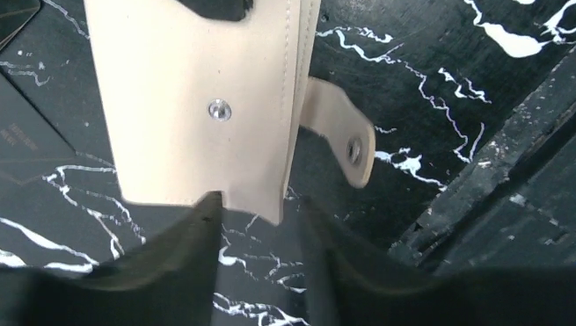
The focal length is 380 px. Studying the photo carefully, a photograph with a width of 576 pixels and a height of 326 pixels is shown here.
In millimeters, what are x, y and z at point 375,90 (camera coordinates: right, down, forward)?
(36, -30, 160)

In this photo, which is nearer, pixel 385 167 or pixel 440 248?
pixel 385 167

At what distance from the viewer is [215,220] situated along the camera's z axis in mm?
127

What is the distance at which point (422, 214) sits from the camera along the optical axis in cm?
21.4

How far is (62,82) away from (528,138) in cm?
20.9

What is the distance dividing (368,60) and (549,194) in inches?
4.71

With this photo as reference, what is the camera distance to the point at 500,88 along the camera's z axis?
0.161m

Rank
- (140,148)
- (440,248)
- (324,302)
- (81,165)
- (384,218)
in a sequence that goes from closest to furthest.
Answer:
(324,302), (140,148), (81,165), (384,218), (440,248)

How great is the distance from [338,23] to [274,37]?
38mm

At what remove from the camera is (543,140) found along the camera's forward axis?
0.181m

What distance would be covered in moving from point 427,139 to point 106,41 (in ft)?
0.446

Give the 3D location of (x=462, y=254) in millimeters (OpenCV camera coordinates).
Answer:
(97, 51, 217)

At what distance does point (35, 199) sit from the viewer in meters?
0.185

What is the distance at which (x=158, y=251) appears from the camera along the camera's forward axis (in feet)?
0.281

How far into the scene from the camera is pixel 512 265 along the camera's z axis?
0.220 m

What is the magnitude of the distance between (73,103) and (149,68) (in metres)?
0.056

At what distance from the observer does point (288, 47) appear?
0.121 metres

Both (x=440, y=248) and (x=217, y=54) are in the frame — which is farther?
(x=440, y=248)

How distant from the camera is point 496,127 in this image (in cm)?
17.0

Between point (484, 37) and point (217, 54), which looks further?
point (484, 37)

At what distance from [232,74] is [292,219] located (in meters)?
0.093

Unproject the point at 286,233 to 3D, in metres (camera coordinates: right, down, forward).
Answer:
(-0.001, 0.037, 0.200)

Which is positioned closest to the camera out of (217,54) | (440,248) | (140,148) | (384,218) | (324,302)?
(324,302)
